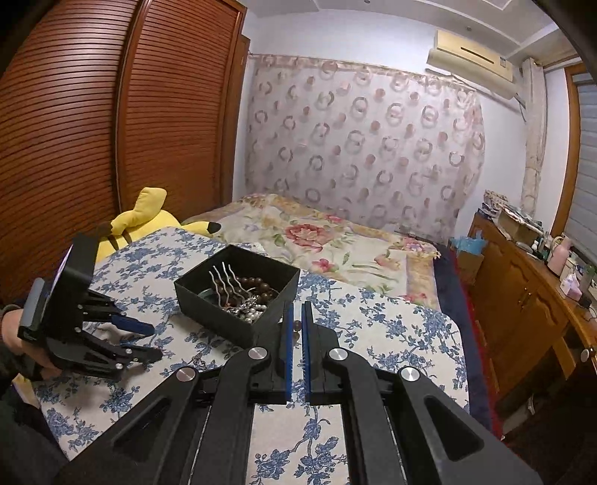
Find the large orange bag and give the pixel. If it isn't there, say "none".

none

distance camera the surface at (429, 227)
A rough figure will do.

Roughly 1902 mm

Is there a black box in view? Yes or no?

Yes

